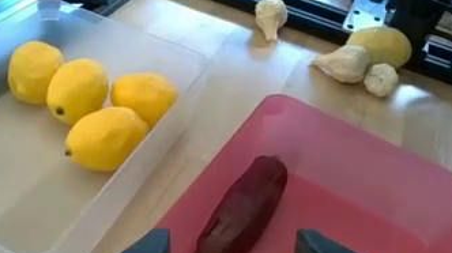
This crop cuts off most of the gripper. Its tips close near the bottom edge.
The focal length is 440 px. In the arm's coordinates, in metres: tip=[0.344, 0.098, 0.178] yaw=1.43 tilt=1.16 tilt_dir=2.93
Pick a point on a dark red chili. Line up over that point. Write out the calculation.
Dark red chili: at (241, 215)
Going straight down, the gripper lands: below the picture
Error right in the picture ~ 0.047 m
Error up in the picture ~ 0.146 m
Picture right, in the arm's axes = (cos(yaw), sin(yaw)) = (cos(1.43), sin(1.43)) = (0.140, 0.990)
Picture up, in the arm's axes = (-sin(yaw), cos(yaw)) = (-0.990, 0.140)
Move = error right * picture right + error up * picture up = 0.047 * (0.140, 0.990) + 0.146 * (-0.990, 0.140) = (-0.138, 0.067) m
Goal = tip + move = (0.344, 0.098) + (-0.138, 0.067) = (0.206, 0.165) m
Distance to move = sqrt((-0.138)**2 + 0.067**2) = 0.153 m
Lined up before the move (within 0.02 m)? 0.153 >= 0.02, so no
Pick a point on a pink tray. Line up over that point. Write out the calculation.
Pink tray: at (387, 203)
Going straight down, the gripper lands: below the picture
Error right in the picture ~ 0.182 m
Error up in the picture ~ 0.188 m
Picture right, in the arm's axes = (cos(yaw), sin(yaw)) = (cos(1.43), sin(1.43)) = (0.140, 0.990)
Picture up, in the arm's axes = (-sin(yaw), cos(yaw)) = (-0.990, 0.140)
Move = error right * picture right + error up * picture up = 0.182 * (0.140, 0.990) + 0.188 * (-0.990, 0.140) = (-0.161, 0.207) m
Goal = tip + move = (0.344, 0.098) + (-0.161, 0.207) = (0.183, 0.305) m
Distance to move = sqrt((-0.161)**2 + 0.207**2) = 0.262 m
Lined up before the move (within 0.02 m)? 0.262 >= 0.02, so no
